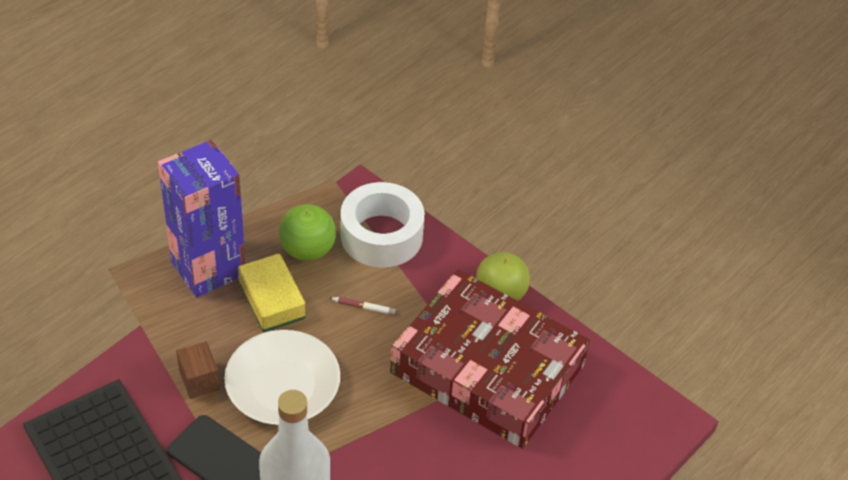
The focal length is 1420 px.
**Question:** What's the camera's distance to the spot at pixel (29, 401)? Use meters.
**Answer:** 2.58

**Question:** Straight-line distance, the plate at (279, 372) to the phone at (215, 452)? Use meters.
**Answer:** 0.14

**Question:** Depth of the phone at (215, 452) from the viewer? Use meters.
**Answer:** 1.74

**Question:** depth from camera for the box at (203, 216)
Use meters.
**Answer:** 1.80

**Question:** Could you tell me how far apart the box at (203, 216) and the spot at pixel (245, 374) really are? Use meters.
**Answer:** 0.21

